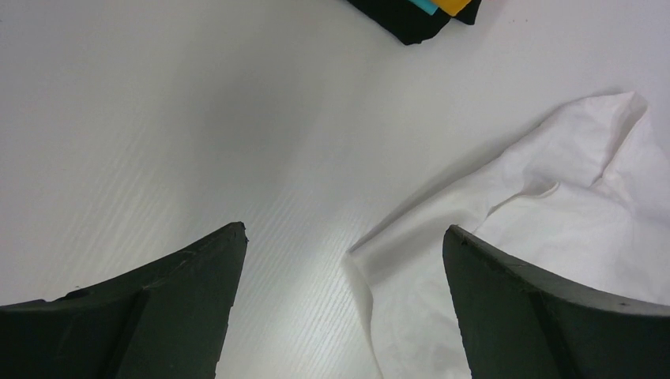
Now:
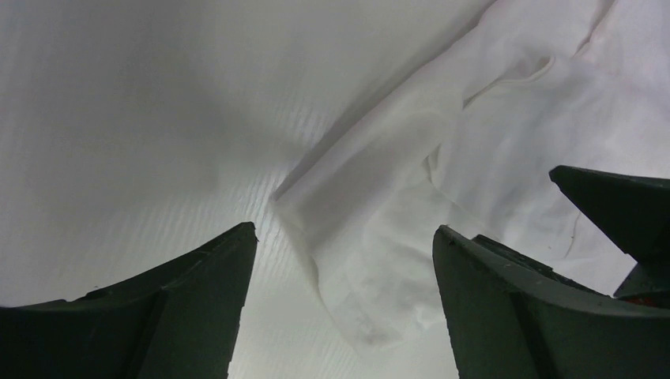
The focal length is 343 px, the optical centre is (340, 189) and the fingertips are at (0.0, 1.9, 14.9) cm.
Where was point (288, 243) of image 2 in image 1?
[353, 288]
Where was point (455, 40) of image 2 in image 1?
[484, 164]
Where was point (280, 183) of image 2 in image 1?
[355, 242]
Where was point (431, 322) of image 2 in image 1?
out of view
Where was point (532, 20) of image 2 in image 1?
[546, 157]
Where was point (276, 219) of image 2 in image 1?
[348, 266]
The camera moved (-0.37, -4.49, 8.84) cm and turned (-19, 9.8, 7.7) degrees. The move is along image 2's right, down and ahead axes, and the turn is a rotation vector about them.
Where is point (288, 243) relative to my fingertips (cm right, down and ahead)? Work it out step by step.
In image 1: (353, 288)
Lens distortion: small
With the camera's turn undone = (353, 288) rotated by (19, -9.8, -7.7) degrees = (300, 173)
Disparity in y = 173 - 243 = -70 px
Pixels from centre = 173 - 189 = -16 px
Depth = (focal length * move down - pixels from centre * move ahead) / disparity = (343 * (-4.49) - (-16) * 8.84) / (-70) = (-1540.07 - (-141.44)) / (-70) = -1398.63 / (-70) = 20.0 cm
Right of the camera = (x - centre x) * depth / focal length = (288 - 340) * 20.0 / 343 = -3.0 cm
Down from the camera = (y - centre y) * depth / focal length = (243 - 189) * 20.0 / 343 = 3.1 cm
Offset = (right, down, depth) - fingertips = (-3.0, 3.1, 20.0) - (0.0, 1.9, 14.9) = (-3.0, 1.2, 5.1) cm
Would closing now pinch that exact spot? no
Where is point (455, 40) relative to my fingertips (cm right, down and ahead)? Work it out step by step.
In image 1: (484, 164)
Lens distortion: small
With the camera's turn undone = (484, 164) rotated by (19, -9.8, -7.7) degrees = (416, 31)
Disparity in x = 416 - 455 = -39 px
Pixels from centre = 416 - 340 = 76 px
Depth = (focal length * move right - pixels from centre * move ahead) / disparity = (343 * (-0.37) - 76 * 8.84) / (-39) = (-126.91 - 671.84) / (-39) = -798.75 / (-39) = 20.5 cm
Right of the camera = (x - centre x) * depth / focal length = (455 - 340) * 20.5 / 343 = 6.9 cm
Down from the camera = (y - centre y) * depth / focal length = (40 - 189) * 20.5 / 343 = -8.9 cm
Offset = (right, down, depth) - fingertips = (6.9, -8.9, 20.5) - (0.0, 1.9, 14.9) = (6.9, -10.8, 5.6) cm
Would closing now pinch that exact spot? no
